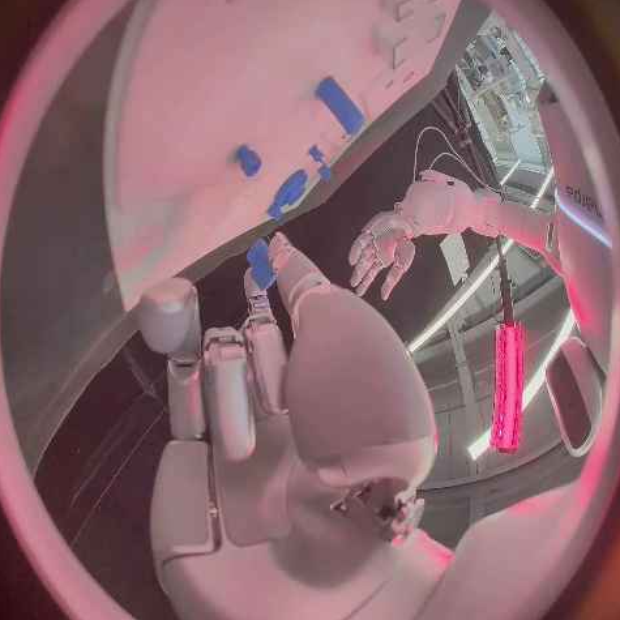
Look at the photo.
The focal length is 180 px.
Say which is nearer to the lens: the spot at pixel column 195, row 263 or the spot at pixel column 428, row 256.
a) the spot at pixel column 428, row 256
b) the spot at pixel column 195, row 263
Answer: b
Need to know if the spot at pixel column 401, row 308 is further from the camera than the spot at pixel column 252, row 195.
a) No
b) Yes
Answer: b
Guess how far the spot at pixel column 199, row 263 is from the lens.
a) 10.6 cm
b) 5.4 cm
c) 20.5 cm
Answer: c
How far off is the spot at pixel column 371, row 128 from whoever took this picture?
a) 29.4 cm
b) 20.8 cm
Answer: a
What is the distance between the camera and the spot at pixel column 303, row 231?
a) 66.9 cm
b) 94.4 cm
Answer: b
